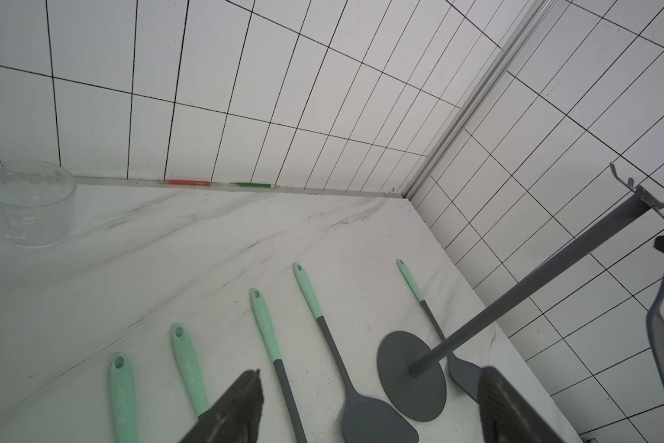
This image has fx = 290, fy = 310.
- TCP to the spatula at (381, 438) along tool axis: 0.17 meters.
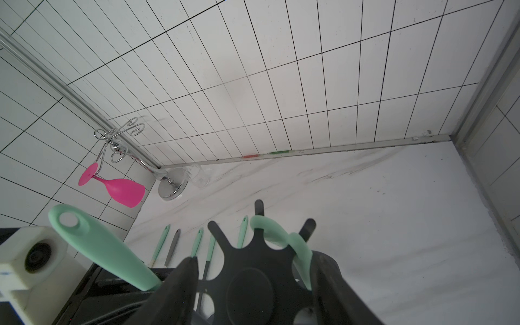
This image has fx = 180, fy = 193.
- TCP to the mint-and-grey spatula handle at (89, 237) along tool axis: 0.03 meters.
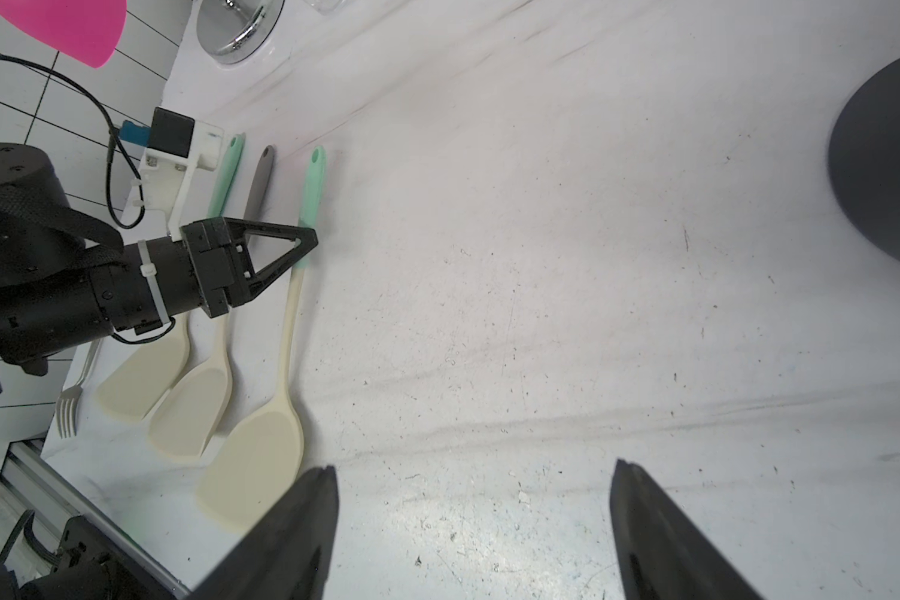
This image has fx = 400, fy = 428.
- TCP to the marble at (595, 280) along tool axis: 0.19 meters.
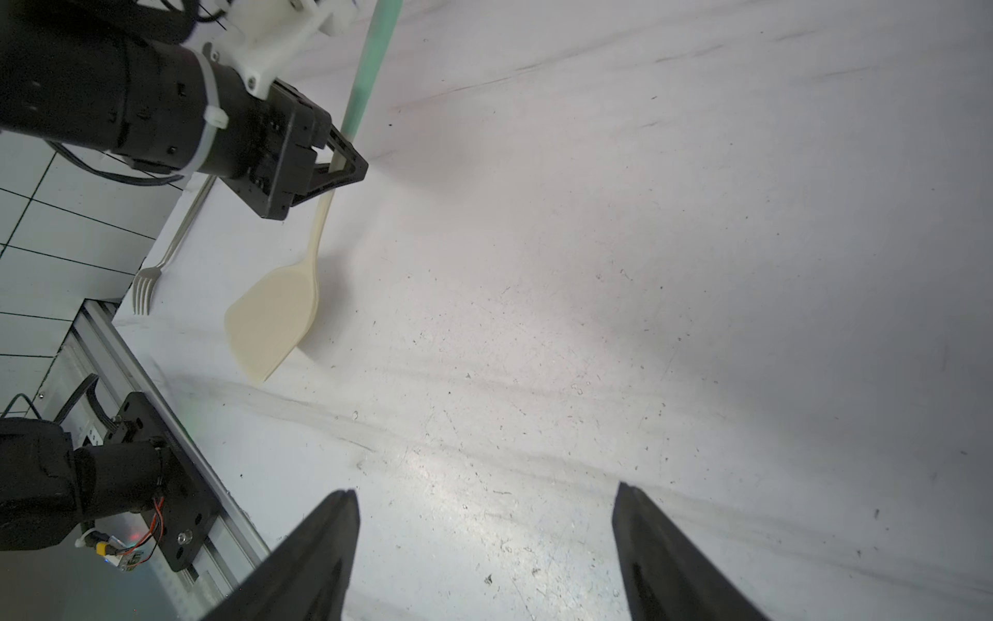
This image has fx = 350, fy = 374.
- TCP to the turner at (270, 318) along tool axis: 0.21 meters.
